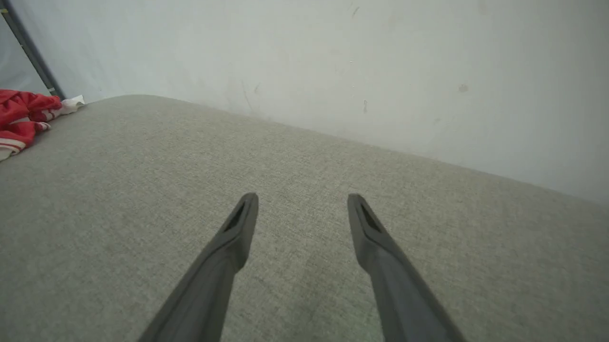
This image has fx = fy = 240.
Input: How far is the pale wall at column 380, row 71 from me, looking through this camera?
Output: 32.7 centimeters from the camera.
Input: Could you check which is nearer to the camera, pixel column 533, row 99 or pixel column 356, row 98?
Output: The nearer one is pixel column 533, row 99.
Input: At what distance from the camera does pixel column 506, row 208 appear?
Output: Roughly 17.4 centimeters from the viewpoint.
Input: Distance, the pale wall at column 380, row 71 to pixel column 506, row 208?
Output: The distance is about 23.1 centimeters.
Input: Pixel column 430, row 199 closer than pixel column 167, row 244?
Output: no
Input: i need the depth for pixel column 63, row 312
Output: About 11.3 centimeters.
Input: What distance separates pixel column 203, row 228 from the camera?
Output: The depth is 15.6 centimeters.
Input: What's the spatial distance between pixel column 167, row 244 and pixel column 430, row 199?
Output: Approximately 18.9 centimeters.
